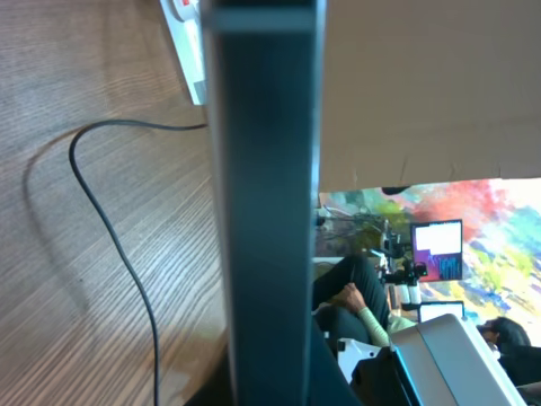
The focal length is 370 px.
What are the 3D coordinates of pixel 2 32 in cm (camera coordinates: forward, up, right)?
(27.1, 12.4, -19.4)

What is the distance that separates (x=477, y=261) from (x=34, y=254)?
8.405ft

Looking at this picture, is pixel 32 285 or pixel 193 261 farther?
pixel 193 261

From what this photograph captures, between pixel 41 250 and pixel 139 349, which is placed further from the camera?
pixel 139 349

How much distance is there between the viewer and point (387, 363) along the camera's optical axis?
16.8 centimetres

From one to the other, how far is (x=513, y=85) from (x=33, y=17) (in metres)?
0.777

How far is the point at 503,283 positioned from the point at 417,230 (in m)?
0.682

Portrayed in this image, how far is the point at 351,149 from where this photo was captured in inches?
34.84

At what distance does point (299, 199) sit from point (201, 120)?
0.475m

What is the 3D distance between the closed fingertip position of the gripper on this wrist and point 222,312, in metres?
0.459

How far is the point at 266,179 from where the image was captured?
4.6cm

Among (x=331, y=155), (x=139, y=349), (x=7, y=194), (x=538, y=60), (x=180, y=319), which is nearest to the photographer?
(x=7, y=194)

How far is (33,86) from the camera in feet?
0.950

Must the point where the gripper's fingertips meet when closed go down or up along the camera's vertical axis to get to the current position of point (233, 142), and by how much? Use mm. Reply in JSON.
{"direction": "up", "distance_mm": 41}

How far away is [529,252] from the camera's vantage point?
2.187 m

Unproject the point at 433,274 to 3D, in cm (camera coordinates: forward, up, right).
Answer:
(234.7, -46.9, 106.8)

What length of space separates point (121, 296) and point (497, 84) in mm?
757

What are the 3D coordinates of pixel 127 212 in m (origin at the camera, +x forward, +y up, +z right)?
(0.373, -0.010, -0.143)

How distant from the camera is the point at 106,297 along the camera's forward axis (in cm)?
34.5

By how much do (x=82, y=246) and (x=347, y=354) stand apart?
33.5 cm

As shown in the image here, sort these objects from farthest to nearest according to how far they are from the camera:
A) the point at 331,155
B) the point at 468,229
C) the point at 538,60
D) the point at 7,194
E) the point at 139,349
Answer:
the point at 468,229 > the point at 331,155 > the point at 538,60 > the point at 139,349 > the point at 7,194

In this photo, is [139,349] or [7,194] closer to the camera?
[7,194]

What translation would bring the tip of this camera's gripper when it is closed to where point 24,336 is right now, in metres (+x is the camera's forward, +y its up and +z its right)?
(0.181, -0.065, -0.186)

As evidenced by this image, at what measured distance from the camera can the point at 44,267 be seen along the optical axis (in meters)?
0.292

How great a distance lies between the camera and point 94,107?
341 mm

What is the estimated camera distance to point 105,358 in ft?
1.120

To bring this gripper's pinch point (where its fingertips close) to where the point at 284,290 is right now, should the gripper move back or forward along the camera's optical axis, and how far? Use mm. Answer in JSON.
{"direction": "back", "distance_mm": 43}
